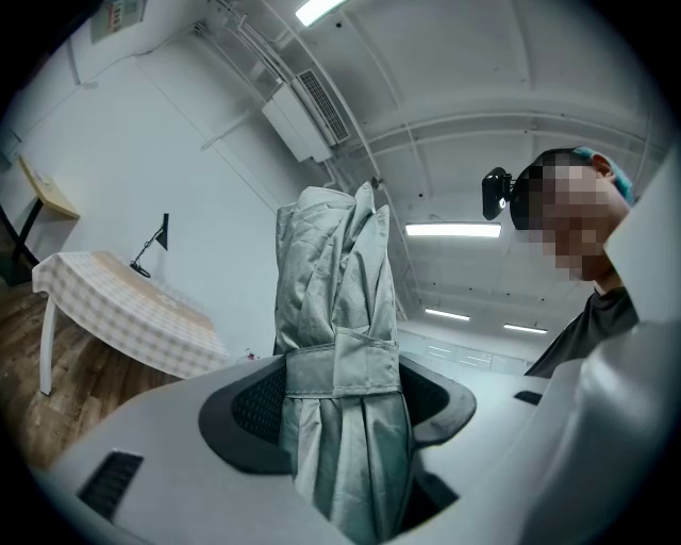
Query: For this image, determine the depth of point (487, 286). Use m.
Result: 3.18
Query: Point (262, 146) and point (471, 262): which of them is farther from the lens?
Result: point (471, 262)
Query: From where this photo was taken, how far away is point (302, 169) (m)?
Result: 2.18
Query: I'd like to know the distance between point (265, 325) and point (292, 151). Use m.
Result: 2.34
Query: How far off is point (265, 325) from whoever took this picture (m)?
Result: 1.97
